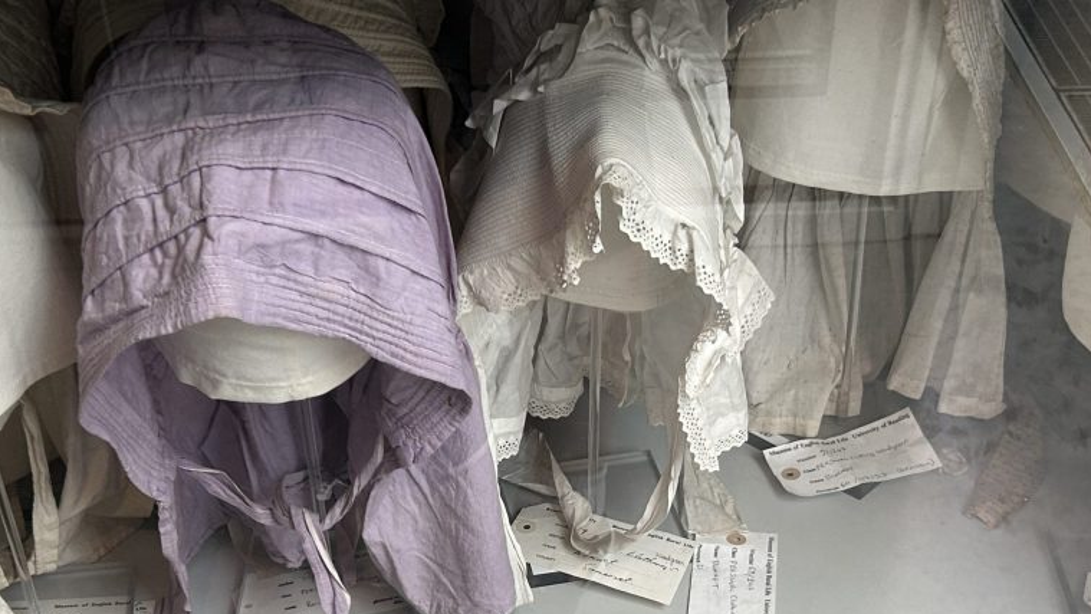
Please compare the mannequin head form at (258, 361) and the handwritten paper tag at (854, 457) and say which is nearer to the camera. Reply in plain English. The nearer to the camera, of the mannequin head form at (258, 361) and the handwritten paper tag at (854, 457), is the mannequin head form.
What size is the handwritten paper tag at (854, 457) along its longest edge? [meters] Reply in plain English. In real life, the handwritten paper tag at (854, 457) is about 0.121m long.
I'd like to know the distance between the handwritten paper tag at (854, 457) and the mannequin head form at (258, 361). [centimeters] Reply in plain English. The direct distance between the handwritten paper tag at (854, 457) and the mannequin head form at (258, 361) works out to 48.3cm.
